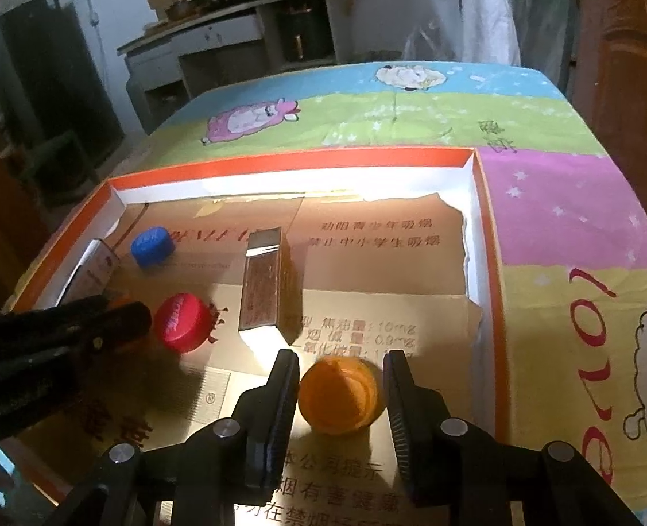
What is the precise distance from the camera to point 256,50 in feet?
5.044

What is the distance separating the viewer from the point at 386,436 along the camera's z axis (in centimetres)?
12.1

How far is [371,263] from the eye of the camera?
180 mm

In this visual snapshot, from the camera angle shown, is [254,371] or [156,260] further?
[156,260]

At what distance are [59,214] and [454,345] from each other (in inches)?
80.76

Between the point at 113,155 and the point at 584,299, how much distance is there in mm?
2919

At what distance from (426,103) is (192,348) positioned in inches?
11.99

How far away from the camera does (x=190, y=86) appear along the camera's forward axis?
5.372ft

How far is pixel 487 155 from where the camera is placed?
240 millimetres

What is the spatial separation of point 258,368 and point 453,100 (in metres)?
0.313

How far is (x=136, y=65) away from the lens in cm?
154.8

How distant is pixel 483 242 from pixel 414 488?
4.80 inches

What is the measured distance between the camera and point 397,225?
0.640ft

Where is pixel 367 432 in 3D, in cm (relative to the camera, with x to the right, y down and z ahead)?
(1.6, 6.5, 12.4)

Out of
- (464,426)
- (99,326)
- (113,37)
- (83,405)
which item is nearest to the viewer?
(464,426)

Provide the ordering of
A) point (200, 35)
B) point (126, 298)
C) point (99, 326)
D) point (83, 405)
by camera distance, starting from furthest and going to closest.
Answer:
point (200, 35)
point (126, 298)
point (83, 405)
point (99, 326)

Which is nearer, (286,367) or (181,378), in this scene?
(286,367)

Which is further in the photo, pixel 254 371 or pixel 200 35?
pixel 200 35

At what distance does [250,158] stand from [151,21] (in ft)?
8.057

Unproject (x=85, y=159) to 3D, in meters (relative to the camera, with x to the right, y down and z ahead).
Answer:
(-1.102, -0.477, 1.319)

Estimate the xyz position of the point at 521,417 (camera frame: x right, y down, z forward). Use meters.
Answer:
(0.077, 0.061, 0.115)

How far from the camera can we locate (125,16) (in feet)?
5.715

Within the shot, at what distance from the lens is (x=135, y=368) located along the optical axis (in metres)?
0.163
